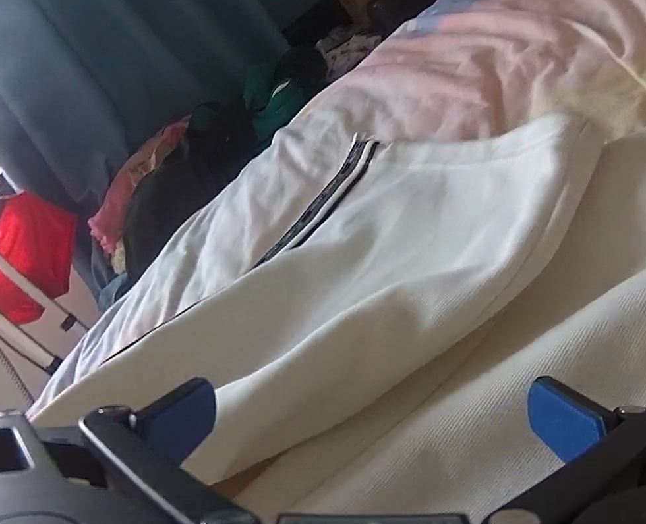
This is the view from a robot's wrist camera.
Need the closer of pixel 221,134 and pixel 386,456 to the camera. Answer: pixel 386,456
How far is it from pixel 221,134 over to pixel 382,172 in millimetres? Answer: about 795 millimeters
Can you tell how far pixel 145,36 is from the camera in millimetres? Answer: about 1356 millimeters
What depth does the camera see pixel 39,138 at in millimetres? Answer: about 1267 millimeters
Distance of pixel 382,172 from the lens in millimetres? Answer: about 380 millimeters
